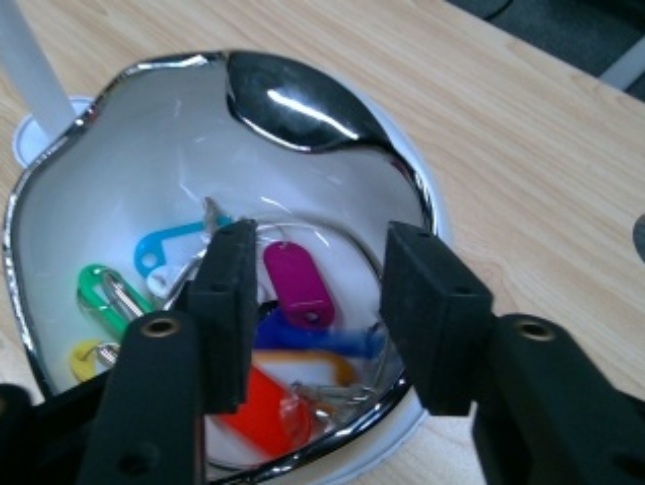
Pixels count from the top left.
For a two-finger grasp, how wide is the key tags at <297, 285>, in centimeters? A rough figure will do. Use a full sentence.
To grasp the key tags at <297, 285>, the gripper must open about 2 cm.
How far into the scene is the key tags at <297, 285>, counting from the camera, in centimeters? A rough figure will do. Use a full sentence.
The distance between the lens and the key tags at <297, 285> is 17 cm.
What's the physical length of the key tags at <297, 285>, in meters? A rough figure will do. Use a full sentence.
At its longest, the key tags at <297, 285> measures roughly 0.04 m.
